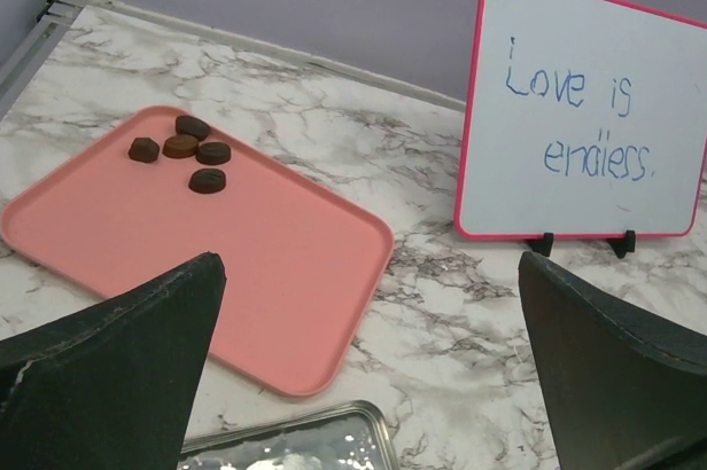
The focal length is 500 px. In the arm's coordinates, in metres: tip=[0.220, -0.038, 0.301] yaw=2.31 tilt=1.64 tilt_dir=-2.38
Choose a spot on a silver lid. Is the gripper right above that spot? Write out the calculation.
Silver lid: pixel (293, 447)
Where the gripper would land: below the picture
Gap right in the picture ≈ 0.037 m
Gap up in the picture ≈ 0.038 m
Picture right, in the arm's axes = (cos(yaw), sin(yaw)) = (cos(2.31), sin(2.31)) = (-0.674, 0.739)
Picture up, in the arm's axes = (-sin(yaw), cos(yaw)) = (-0.739, -0.674)
Move = gap right * picture right + gap up * picture up = 0.037 * (-0.674, 0.739) + 0.038 * (-0.739, -0.674) = (-0.053, 0.002) m
Target = tip + move = (0.220, -0.038) + (-0.053, 0.002) = (0.167, -0.036) m
Distance to move = sqrt((-0.053)^2 + 0.002^2) = 0.053 m
Lined up (within 0.02 m)? 0.053 >= 0.02, so no
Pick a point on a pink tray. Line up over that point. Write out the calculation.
Pink tray: pixel (248, 252)
Where the gripper would land: below the picture
Gap right in the picture ≈ -0.030 m
Gap up in the picture ≈ 0.205 m
Picture right, in the arm's axes = (cos(yaw), sin(yaw)) = (cos(2.31), sin(2.31)) = (-0.674, 0.739)
Picture up, in the arm's axes = (-sin(yaw), cos(yaw)) = (-0.739, -0.674)
Move = gap right * picture right + gap up * picture up = -0.030 * (-0.674, 0.739) + 0.205 * (-0.739, -0.674) = (-0.131, -0.160) m
Target = tip + move = (0.220, -0.038) + (-0.131, -0.160) = (0.089, -0.198) m
Distance to move = sqrt((-0.131)^2 + (-0.160)^2) = 0.207 m
Lined up to begin with (within 0.02 m)? 0.207 >= 0.02, so no
